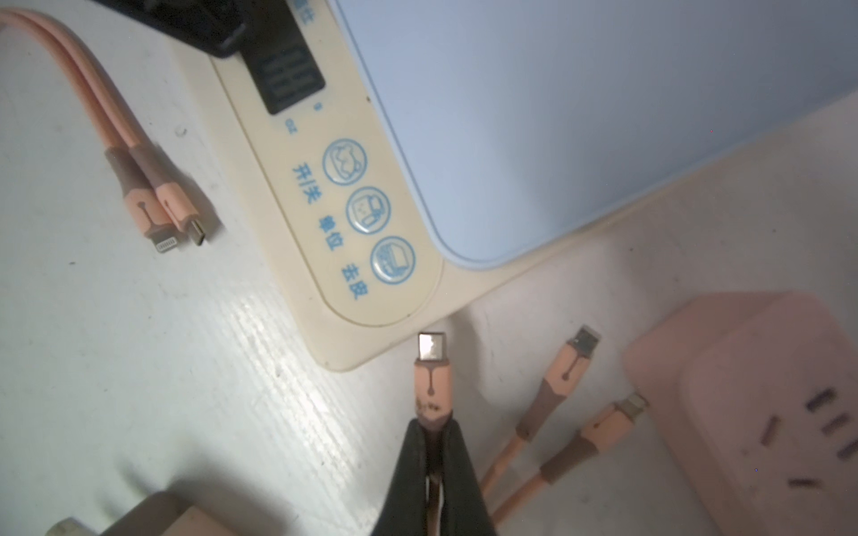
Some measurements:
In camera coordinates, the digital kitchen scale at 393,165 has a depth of 8.8cm.
